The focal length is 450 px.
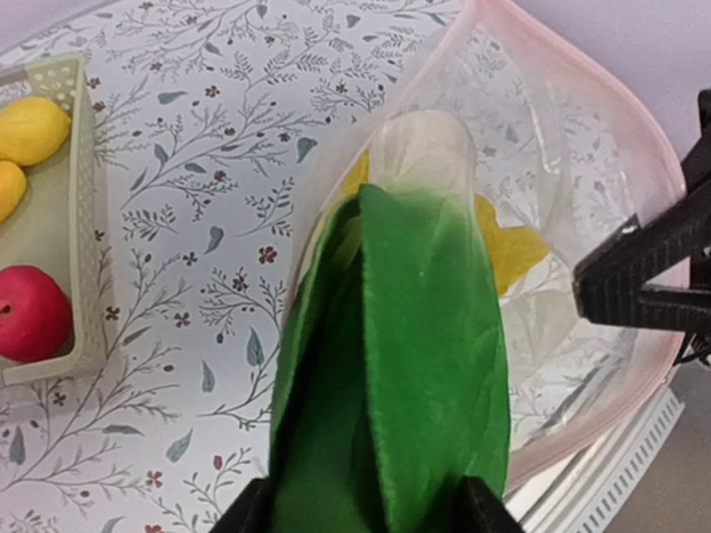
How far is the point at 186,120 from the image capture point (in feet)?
1.402

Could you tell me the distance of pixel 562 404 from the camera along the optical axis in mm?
396

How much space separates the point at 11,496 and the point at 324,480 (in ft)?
1.207

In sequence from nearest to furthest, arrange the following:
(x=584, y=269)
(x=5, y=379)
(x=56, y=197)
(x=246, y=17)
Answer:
(x=584, y=269)
(x=5, y=379)
(x=56, y=197)
(x=246, y=17)

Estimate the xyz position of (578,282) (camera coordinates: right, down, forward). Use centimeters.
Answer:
(5.9, 0.4, 11.0)

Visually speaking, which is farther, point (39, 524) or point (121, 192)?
point (121, 192)

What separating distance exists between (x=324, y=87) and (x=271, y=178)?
0.450 ft

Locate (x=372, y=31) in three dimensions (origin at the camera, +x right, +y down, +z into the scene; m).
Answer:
(0.021, -0.303, 0.532)

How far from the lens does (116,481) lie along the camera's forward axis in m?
0.297

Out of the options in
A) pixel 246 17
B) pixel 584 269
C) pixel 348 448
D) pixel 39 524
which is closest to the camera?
pixel 348 448

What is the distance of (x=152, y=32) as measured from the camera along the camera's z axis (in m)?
0.465

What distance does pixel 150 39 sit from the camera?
0.460 m

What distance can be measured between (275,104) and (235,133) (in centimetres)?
5.7

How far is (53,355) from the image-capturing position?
0.298 m

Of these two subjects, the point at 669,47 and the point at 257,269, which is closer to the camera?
the point at 257,269

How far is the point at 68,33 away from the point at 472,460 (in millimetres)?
622

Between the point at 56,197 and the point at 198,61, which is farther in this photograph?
the point at 198,61

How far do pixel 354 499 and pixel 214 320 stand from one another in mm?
309

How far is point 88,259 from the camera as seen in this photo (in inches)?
12.33

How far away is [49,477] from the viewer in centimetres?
28.3

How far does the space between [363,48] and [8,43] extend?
47.1cm

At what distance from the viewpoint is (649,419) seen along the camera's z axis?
409 mm

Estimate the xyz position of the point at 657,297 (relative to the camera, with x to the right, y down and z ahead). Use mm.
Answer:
(82, 8, 104)
